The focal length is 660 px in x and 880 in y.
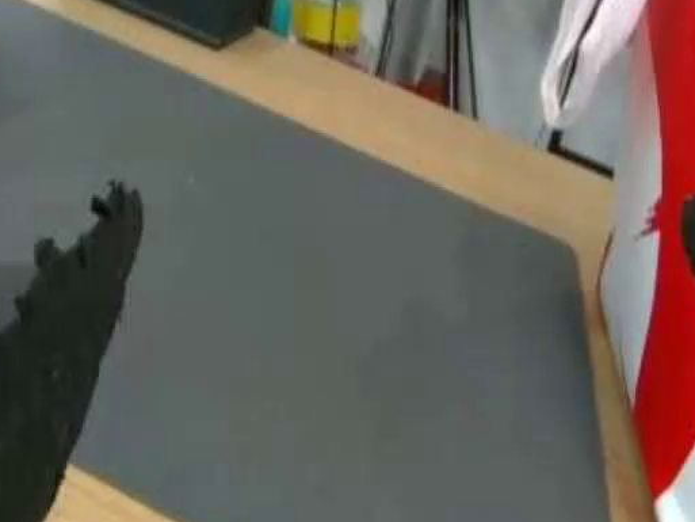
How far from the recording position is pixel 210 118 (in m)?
0.579

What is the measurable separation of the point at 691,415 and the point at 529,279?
0.236m

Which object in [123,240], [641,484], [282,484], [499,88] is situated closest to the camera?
[123,240]

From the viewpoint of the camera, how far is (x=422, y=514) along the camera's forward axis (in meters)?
0.331

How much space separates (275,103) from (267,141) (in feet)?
0.281

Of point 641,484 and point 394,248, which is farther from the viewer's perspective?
point 394,248

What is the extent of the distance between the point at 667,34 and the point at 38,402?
0.331 m

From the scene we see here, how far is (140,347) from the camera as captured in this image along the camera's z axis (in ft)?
1.163

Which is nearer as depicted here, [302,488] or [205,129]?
[302,488]

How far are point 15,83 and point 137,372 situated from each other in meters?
0.278

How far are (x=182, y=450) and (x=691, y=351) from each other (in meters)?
0.243

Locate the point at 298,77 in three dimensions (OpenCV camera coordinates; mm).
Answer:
(-56, -156, 740)

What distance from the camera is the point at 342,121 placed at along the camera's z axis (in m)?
0.670

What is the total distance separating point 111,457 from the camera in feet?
0.987

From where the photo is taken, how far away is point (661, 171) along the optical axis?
0.336m

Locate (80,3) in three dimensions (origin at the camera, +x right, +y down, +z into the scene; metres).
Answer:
(-0.308, -0.223, 0.751)

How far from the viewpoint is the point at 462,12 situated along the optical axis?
115.88 inches

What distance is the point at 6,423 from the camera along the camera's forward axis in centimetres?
8.8

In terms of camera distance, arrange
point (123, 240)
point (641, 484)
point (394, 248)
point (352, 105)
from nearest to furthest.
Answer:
1. point (123, 240)
2. point (641, 484)
3. point (394, 248)
4. point (352, 105)

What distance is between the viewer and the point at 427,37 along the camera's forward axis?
9.964 feet

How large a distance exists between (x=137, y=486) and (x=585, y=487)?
244 mm

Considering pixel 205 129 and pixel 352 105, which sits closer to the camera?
pixel 205 129

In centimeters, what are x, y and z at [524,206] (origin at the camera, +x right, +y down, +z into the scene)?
(17.6, -4.1, 65.2)
